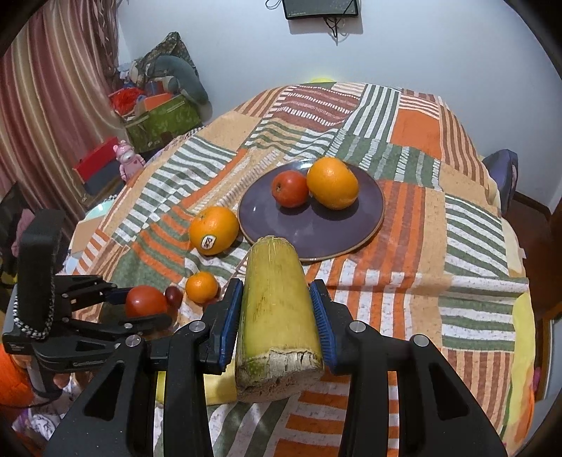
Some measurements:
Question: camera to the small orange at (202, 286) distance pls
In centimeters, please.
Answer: 20.2 centimeters from the camera.

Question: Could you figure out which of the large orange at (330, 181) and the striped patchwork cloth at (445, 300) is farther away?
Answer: The farther one is the large orange.

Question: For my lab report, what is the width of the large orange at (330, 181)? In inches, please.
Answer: It measures about 2.7 inches.

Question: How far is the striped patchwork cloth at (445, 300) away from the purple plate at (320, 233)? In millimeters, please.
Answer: ~167 millimeters

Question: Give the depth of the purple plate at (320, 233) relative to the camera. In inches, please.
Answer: Roughly 10.0 inches from the viewpoint.

